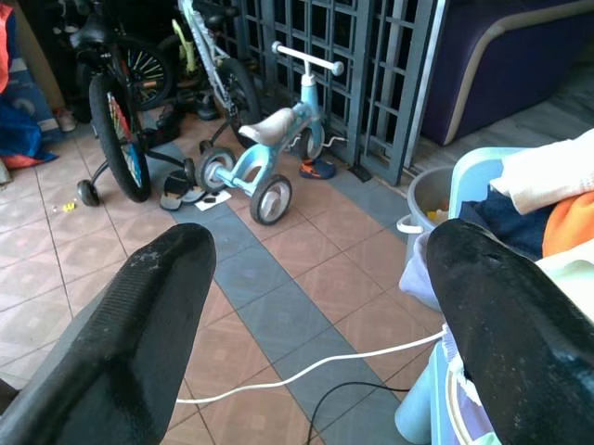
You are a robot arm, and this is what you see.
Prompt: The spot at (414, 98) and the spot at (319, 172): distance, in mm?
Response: 448

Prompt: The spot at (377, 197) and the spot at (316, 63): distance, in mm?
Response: 521

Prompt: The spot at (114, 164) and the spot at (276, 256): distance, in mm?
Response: 573

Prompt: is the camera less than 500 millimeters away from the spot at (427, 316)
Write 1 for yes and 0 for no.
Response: 0

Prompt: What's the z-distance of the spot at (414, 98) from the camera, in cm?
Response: 121.9

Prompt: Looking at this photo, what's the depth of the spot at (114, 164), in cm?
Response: 115.3

